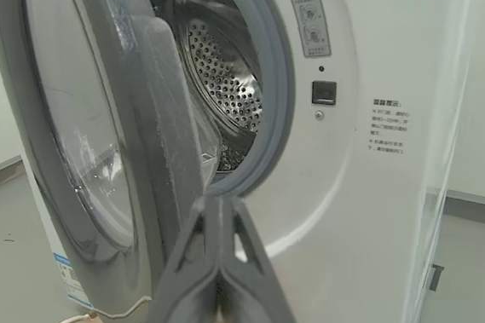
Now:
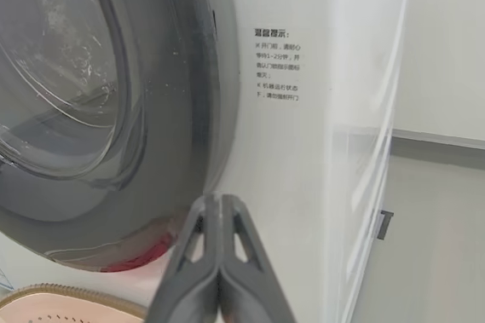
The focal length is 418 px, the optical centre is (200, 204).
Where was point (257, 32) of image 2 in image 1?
[375, 102]
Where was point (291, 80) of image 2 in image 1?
[398, 138]
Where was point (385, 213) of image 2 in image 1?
[436, 267]
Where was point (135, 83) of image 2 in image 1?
[274, 133]
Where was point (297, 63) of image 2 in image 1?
[405, 126]
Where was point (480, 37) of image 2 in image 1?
out of view
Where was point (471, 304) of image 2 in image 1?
out of view
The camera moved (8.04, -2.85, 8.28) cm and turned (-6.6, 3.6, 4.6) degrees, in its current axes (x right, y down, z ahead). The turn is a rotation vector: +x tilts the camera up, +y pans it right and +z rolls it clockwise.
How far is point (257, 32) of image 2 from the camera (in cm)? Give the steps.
Same point in image 1: (375, 102)
Lens distortion: small
Without the rotation = (375, 102) rotated by (6.6, -3.6, -4.6) degrees = (340, 39)
Parallax in x = 340 - 257 = 83 px
Pixels from centre = 340 - 200 = 140 px
Depth = (focal length · move right - pixels from centre · move ahead) / parallax = (418 · 8.04 - 140 · 8.28) / 83 = (3360.72 - 1159.2) / 83 = 2201.52 / 83 = 26.5 cm
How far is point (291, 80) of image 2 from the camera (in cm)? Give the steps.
Same point in image 1: (398, 138)
Lens distortion: small
Without the rotation = (398, 138) rotated by (6.6, -3.6, -4.6) degrees = (364, 75)
Parallax in x = 364 - 291 = 73 px
Pixels from centre = 364 - 200 = 164 px
Depth = (focal length · move right - pixels from centre · move ahead) / parallax = (418 · 8.04 - 164 · 8.28) / 73 = (3360.72 - 1357.92) / 73 = 2002.8 / 73 = 27.4 cm
